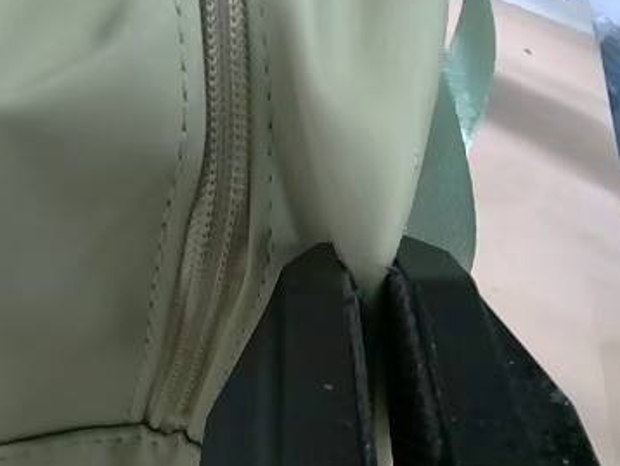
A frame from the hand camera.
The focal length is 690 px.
Prompt: Which one is more in the foreground, the point at (340, 383) or the point at (71, 375)?
Response: The point at (340, 383).

Prompt: What's the straight distance from the point at (139, 163) over to the point at (302, 78) (inches)?
Response: 1.0 inches.

Prompt: How far does the camera sit from the point at (139, 163) (inches)?
Response: 3.6 inches.

Prompt: I'd like to know the distance between the point at (71, 375) and the point at (520, 283). (in inches)
Response: 9.7 inches.

Prompt: Range to the point at (116, 149) (inches)?
Response: 3.5 inches.

Prompt: Which is at a greater distance from the camera, the point at (520, 283) or the point at (302, 78)?
Response: The point at (520, 283).

